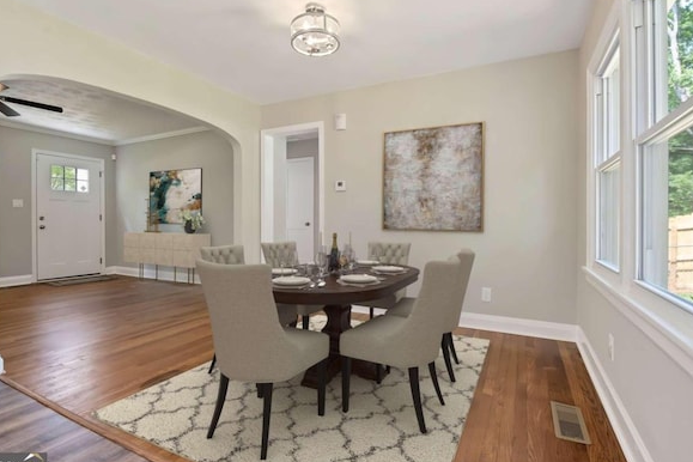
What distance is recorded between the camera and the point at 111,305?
441 centimetres

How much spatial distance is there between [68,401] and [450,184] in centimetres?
339

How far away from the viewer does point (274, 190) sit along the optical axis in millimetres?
4872

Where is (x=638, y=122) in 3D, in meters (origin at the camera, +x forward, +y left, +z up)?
(1.60, -1.39, 0.52)

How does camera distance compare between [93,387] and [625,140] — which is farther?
[93,387]

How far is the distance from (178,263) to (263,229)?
1.91 meters

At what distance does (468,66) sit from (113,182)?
6875mm

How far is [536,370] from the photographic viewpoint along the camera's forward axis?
8.14ft

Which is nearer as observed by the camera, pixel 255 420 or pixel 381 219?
pixel 255 420

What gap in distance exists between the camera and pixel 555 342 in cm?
303

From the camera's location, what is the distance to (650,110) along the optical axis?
1.54 meters

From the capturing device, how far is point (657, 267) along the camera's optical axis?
1477 millimetres

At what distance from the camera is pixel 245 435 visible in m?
1.78

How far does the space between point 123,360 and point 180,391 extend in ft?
2.71

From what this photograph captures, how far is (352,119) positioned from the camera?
4041mm

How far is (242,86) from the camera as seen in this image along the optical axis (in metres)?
4.07

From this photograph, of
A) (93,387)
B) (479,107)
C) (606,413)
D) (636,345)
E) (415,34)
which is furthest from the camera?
(479,107)

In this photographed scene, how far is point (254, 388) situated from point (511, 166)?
2.90 metres

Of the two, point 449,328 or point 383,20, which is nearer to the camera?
point 449,328

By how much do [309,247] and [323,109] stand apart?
2845 mm

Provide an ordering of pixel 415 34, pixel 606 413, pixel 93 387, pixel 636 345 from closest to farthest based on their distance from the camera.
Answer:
pixel 636 345
pixel 606 413
pixel 93 387
pixel 415 34

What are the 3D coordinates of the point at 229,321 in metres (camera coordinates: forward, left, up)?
(1.60, 0.53, -0.41)

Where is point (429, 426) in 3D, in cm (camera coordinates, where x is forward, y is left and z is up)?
(183, -44, -102)
